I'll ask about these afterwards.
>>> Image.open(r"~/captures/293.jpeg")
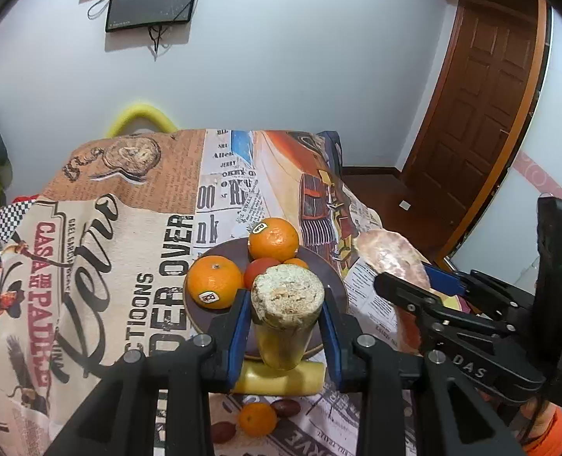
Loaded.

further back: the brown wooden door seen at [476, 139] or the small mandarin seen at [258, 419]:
brown wooden door
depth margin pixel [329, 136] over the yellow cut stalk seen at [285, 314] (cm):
126.7
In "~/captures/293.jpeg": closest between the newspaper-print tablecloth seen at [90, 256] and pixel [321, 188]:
newspaper-print tablecloth seen at [90, 256]
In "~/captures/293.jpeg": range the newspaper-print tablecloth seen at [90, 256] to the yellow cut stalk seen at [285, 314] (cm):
28.5
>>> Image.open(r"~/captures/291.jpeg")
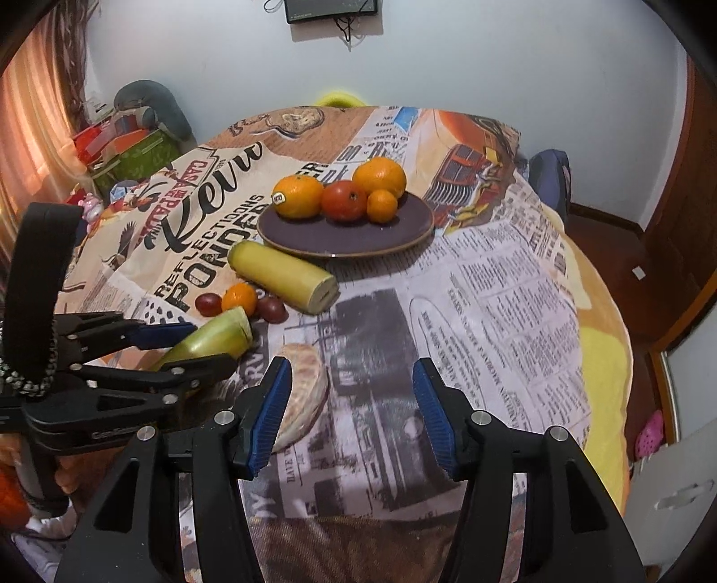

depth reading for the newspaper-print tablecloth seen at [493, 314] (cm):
21.6
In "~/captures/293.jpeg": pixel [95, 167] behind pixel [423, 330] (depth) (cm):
23.7
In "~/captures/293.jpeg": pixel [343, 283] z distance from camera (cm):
29.7
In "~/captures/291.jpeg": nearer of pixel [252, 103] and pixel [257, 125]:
pixel [257, 125]
